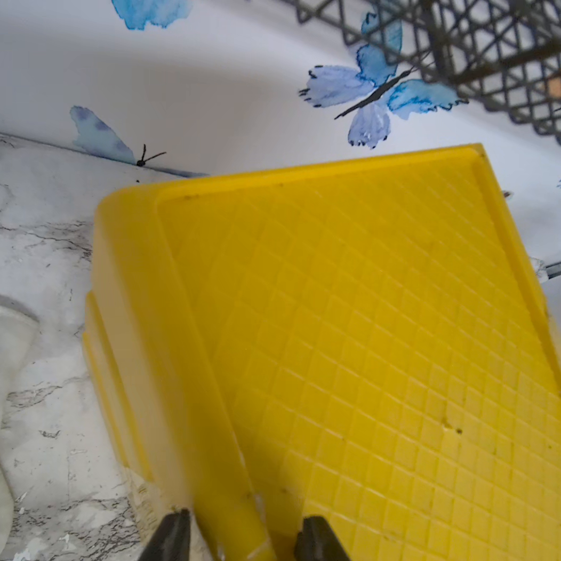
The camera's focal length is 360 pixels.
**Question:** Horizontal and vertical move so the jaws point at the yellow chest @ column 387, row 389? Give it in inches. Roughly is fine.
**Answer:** Right: 2 in, then up: 1 in

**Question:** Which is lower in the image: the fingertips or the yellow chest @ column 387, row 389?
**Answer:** The fingertips

